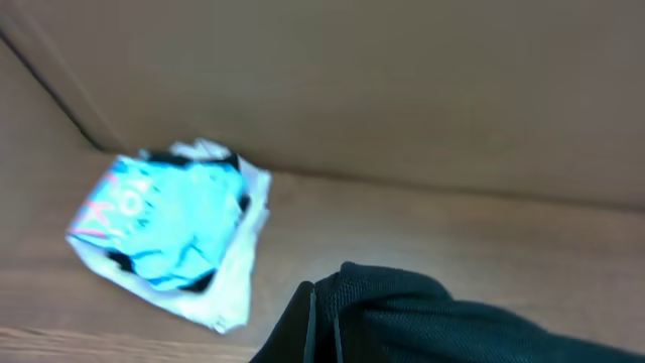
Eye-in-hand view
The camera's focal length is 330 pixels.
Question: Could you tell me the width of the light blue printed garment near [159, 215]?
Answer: 9.3 in

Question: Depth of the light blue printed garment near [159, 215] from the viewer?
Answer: 19.3 in

